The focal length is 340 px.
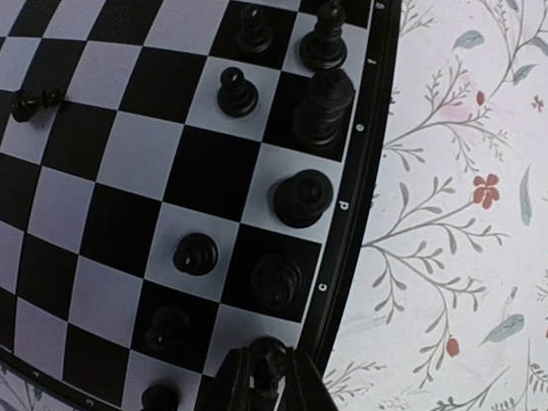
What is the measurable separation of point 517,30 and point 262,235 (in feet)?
0.64

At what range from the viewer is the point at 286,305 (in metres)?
0.12

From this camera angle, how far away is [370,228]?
0.464 feet

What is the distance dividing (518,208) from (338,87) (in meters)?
0.13

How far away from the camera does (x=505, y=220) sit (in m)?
0.14

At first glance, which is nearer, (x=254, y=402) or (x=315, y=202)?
(x=315, y=202)

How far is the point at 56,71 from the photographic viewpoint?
0.13 metres

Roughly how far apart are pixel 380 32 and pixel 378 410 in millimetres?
174

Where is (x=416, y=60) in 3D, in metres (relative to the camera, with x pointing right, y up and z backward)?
(0.072, 0.072, -0.147)

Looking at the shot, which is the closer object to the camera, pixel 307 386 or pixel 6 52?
pixel 307 386

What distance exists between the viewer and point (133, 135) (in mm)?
126

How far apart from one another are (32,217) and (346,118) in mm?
143

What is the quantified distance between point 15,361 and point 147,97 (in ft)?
0.48

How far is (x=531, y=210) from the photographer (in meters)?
0.14

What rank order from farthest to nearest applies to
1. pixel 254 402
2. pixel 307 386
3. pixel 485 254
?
pixel 485 254 > pixel 254 402 > pixel 307 386

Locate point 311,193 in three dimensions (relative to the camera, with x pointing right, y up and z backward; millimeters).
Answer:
(10, 3, -88)

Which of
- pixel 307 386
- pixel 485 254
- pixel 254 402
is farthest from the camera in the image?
pixel 485 254

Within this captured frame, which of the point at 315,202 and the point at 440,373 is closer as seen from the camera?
the point at 315,202

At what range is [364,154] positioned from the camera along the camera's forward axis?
12.7 centimetres

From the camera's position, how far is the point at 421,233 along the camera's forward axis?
14.1cm

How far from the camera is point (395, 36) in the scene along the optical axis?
0.431ft

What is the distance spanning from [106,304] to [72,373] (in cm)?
4.2

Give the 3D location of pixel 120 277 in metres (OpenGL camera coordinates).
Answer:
(-0.061, -0.029, -0.123)
